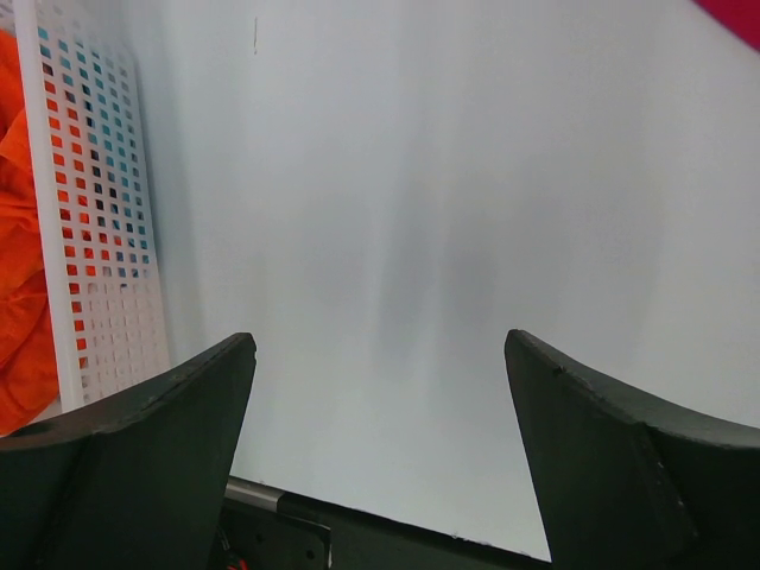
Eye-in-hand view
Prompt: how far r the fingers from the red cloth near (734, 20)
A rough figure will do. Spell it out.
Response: Twenty-four centimetres.

